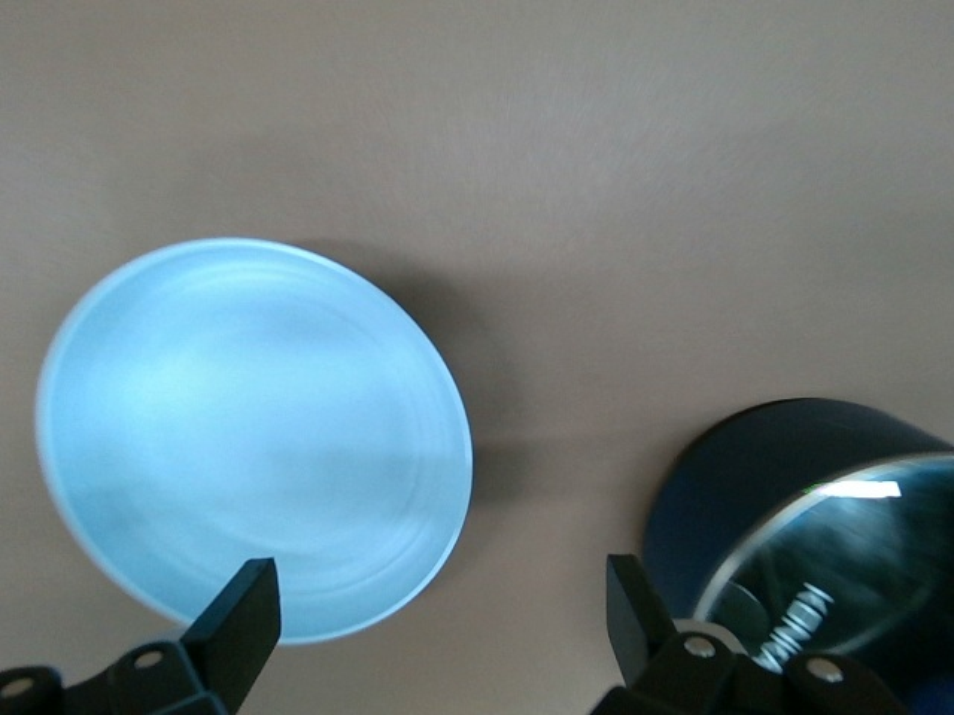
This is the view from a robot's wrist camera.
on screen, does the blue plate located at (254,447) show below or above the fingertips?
above
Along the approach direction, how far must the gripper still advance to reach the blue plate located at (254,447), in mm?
approximately 122 mm
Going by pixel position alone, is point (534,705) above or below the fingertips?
below
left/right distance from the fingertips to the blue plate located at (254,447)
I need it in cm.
left 10.0 cm
